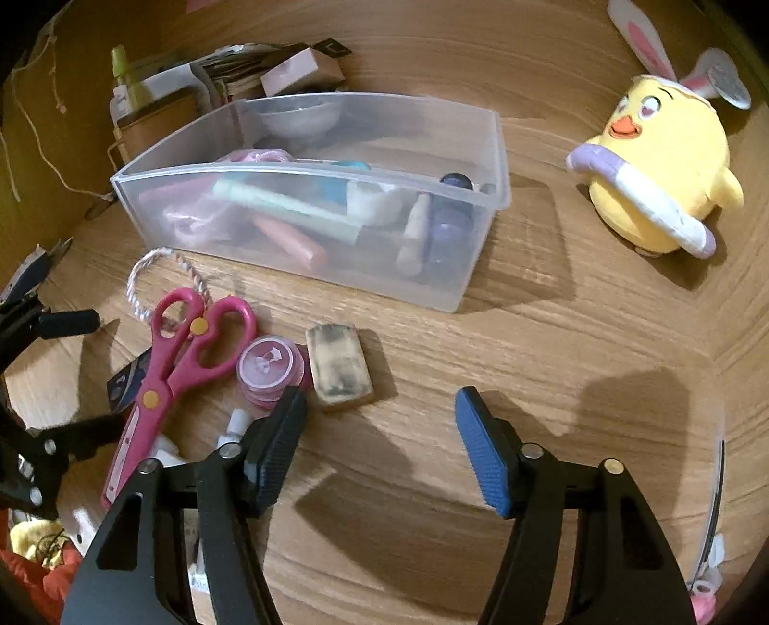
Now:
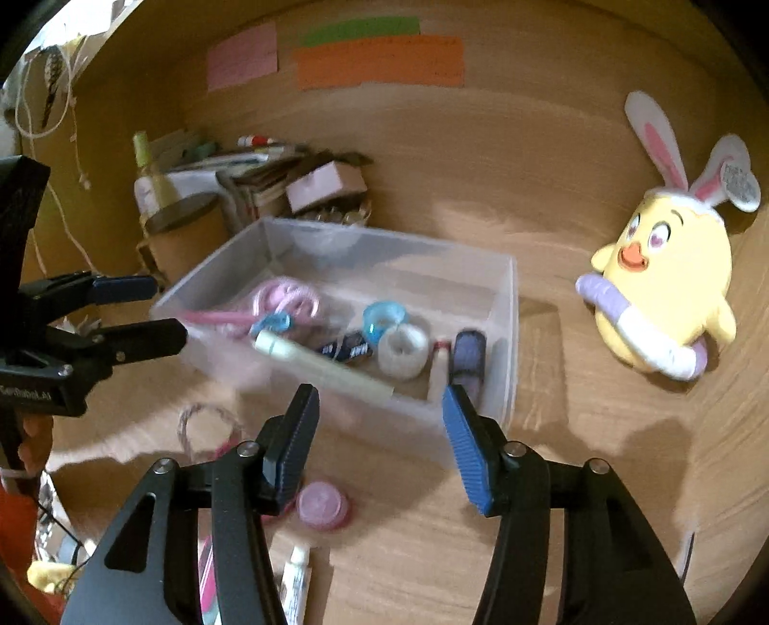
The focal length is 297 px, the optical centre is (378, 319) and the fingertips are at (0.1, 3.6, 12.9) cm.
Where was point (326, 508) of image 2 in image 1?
[275, 370]
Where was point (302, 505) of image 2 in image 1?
[245, 368]
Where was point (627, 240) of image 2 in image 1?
[618, 116]
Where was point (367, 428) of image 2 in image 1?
[335, 269]
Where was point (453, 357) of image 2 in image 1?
[435, 197]
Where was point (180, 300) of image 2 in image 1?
[143, 170]
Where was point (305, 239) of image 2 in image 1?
[279, 120]
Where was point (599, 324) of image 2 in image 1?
[595, 196]
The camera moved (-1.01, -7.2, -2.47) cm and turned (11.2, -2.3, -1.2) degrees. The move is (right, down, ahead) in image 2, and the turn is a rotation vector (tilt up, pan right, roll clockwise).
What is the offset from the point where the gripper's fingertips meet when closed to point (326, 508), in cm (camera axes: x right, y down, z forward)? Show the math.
Match in image 1: (275, 370)
Lens distortion: too large to triangulate
Depth ~ 14.8 cm
Right of the camera ~ -3.1 cm
Down from the camera ~ 11.1 cm
Offset = (right, down, depth) - fingertips = (-3.1, 11.1, 14.8) - (0.1, 3.6, 12.9) = (-3.2, 7.5, 1.9) cm
If I closed now, would that point be between the fingertips? no
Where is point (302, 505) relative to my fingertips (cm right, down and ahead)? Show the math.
Match in image 1: (245, 368)
Lens distortion: too large to triangulate
Depth ~ 14.9 cm
Right of the camera ~ -4.5 cm
Down from the camera ~ 11.1 cm
Offset = (right, down, depth) - fingertips = (-4.5, 11.1, 14.9) - (0.1, 3.6, 12.9) = (-4.6, 7.5, 2.0) cm
If I closed now, would that point be between the fingertips? no
